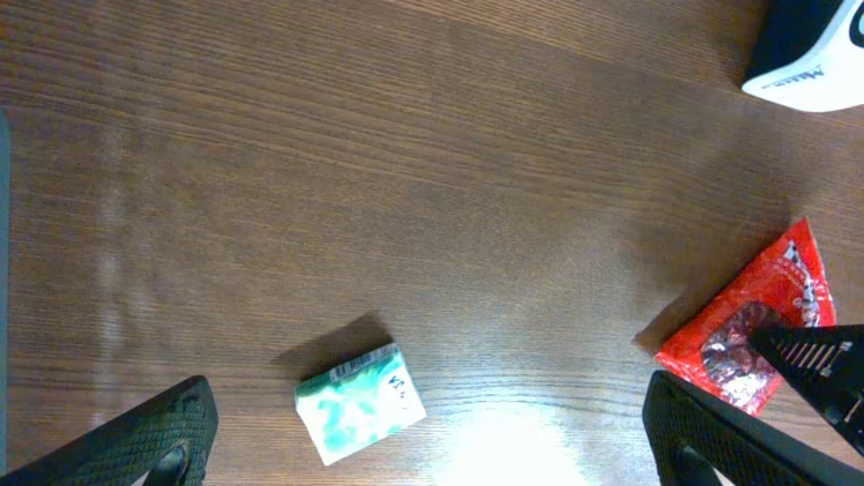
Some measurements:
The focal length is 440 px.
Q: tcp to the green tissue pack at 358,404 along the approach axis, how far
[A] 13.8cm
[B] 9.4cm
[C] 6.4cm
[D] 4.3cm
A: A
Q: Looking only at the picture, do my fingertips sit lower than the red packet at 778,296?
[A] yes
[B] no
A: A
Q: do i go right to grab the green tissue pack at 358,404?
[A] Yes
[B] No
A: B
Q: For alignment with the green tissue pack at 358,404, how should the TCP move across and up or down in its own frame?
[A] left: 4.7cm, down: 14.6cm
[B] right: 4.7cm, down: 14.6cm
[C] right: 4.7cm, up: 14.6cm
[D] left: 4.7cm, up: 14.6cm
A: A
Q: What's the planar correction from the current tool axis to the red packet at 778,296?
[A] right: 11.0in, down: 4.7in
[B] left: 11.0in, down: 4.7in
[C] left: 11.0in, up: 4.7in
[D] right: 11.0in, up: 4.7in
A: A
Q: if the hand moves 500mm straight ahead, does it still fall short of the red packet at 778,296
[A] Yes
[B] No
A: B
